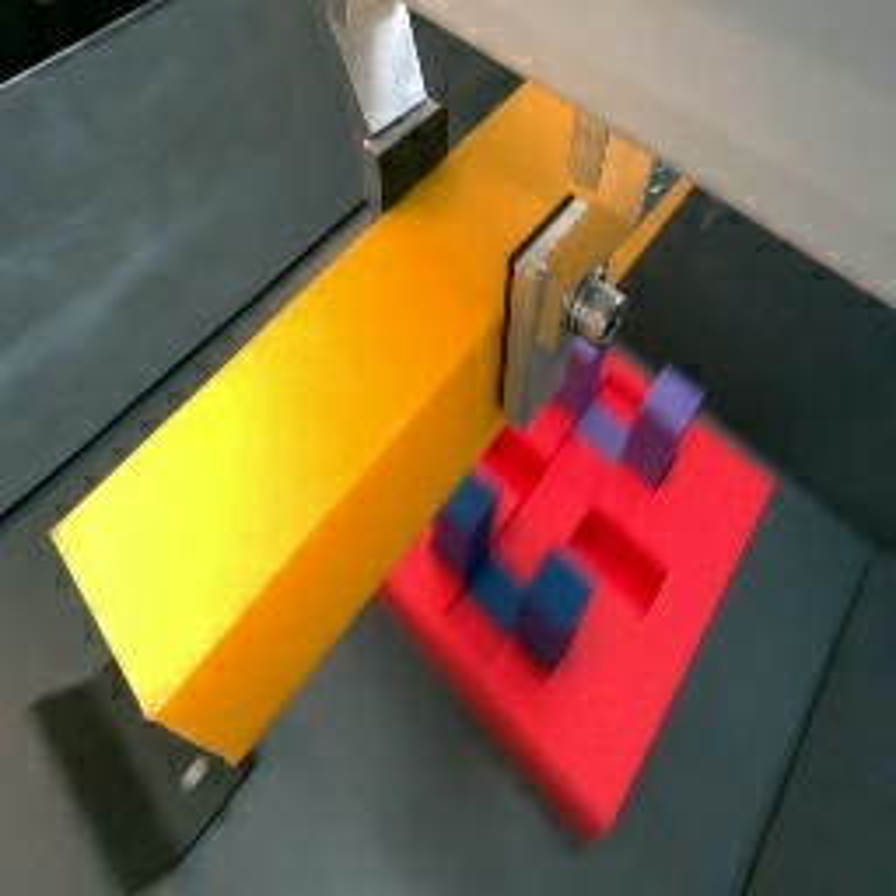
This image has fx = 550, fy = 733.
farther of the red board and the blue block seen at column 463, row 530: red board
